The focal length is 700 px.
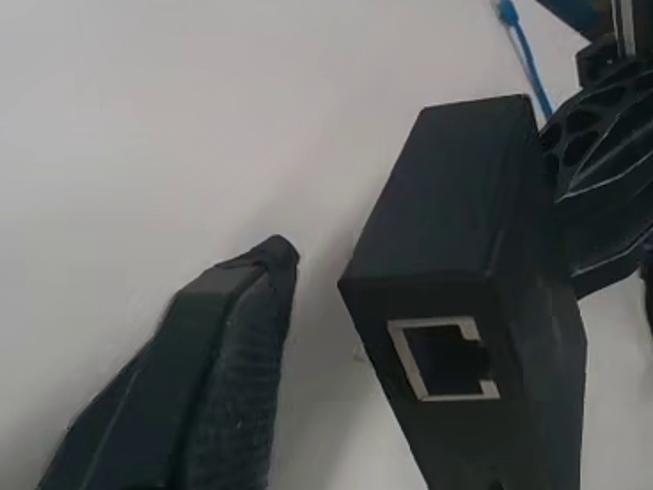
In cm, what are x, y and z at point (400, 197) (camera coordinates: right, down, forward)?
(1.1, -0.7, 10.5)

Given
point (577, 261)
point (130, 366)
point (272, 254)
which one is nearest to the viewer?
point (130, 366)

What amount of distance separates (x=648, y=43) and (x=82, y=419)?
0.14 m

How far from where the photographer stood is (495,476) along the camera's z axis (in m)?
0.10

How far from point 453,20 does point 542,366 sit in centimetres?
39.3

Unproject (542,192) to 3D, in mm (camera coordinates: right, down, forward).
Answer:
(35, -8, 109)

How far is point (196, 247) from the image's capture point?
0.22m

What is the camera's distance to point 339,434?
19.5 centimetres

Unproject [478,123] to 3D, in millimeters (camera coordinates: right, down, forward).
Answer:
(25, -20, 114)

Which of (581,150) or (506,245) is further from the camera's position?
(581,150)

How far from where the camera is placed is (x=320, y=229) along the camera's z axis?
24.8 cm

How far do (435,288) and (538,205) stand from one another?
32 millimetres

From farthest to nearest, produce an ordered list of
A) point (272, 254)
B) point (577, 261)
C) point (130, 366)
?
point (577, 261) → point (272, 254) → point (130, 366)

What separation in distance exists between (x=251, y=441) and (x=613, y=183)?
0.08 metres

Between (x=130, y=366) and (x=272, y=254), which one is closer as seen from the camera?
(x=130, y=366)

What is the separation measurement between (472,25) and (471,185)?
0.39 m

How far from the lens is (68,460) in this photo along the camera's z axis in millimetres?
66

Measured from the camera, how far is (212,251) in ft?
0.72

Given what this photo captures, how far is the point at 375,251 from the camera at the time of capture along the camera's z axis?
0.10 metres

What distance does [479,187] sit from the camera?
0.10 meters

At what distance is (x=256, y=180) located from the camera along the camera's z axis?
25.0 centimetres

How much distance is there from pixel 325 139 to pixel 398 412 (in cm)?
19.9

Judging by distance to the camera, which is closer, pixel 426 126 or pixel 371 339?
pixel 371 339
